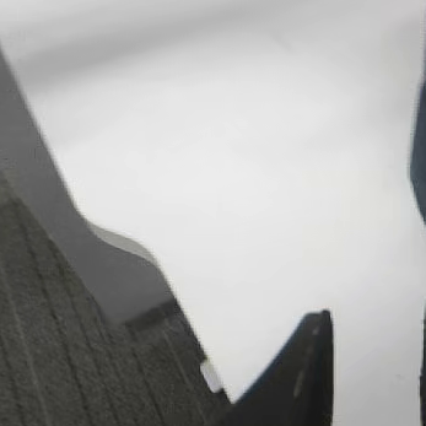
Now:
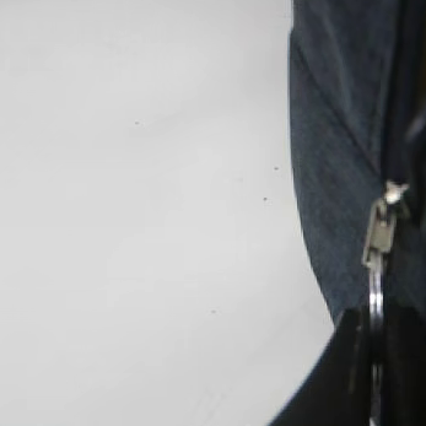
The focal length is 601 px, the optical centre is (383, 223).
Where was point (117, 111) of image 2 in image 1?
[301, 135]
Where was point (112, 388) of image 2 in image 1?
[311, 276]
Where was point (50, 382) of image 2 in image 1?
[279, 272]
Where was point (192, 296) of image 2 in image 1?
[350, 234]
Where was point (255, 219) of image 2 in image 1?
[384, 195]
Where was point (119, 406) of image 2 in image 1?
[316, 285]
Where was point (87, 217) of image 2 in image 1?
[290, 192]
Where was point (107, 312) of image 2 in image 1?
[305, 240]
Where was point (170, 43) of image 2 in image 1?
[329, 95]
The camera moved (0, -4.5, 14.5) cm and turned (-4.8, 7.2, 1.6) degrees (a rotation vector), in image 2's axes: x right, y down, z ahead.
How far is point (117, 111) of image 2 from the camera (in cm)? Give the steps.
In image 1: (301, 135)
Lens distortion: small
Without the rotation = (301, 135) rotated by (4.8, -7.2, -1.6) degrees = (217, 83)
Shift in x = 217 - 117 = 100 px
Pixels from centre = 217 - 383 = -166 px
Depth = (focal length × move right - pixels from centre × move ahead) / shift = (601 × 0 - (-166) × 14.5) / 100 = (0 - (-2407)) / 100 = 2407 / 100 = 24.1 cm
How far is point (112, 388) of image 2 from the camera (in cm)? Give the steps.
In image 1: (311, 276)
Lens distortion: small
Without the rotation = (311, 276) rotated by (4.8, -7.2, -1.6) degrees = (234, 229)
Shift in y = 229 - 388 = -159 px
Pixels from centre = 229 - 223 = 6 px
Depth = (focal length × move down - pixels from centre × move ahead) / shift = (601 × (-4.5) - 6 × 14.5) / (-159) = (-2704.5 - 87) / (-159) = -2791.5 / (-159) = 17.6 cm
